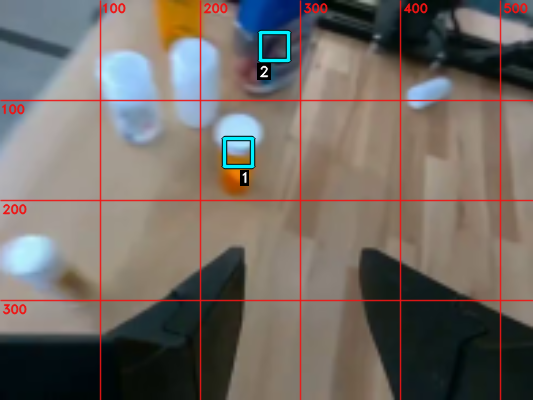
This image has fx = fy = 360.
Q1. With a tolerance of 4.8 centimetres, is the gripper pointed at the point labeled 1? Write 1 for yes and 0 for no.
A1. 1

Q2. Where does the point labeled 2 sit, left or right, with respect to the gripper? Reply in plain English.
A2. Relative to the end effector, the point labeled 2 falls on the left.

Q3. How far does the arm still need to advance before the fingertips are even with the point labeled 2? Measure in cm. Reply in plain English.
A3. The axial distance from the jaws to the point labeled 2 is 19.6 centimetres.

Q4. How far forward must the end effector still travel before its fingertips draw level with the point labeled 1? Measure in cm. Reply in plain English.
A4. In the gripper's forward direction, the gap from the tips to the point labeled 1 measures 11.8 centimetres.

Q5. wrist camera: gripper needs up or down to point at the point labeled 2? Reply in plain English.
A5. Aiming the end effector at the point labeled 2 requires, in the camera image, a move up.

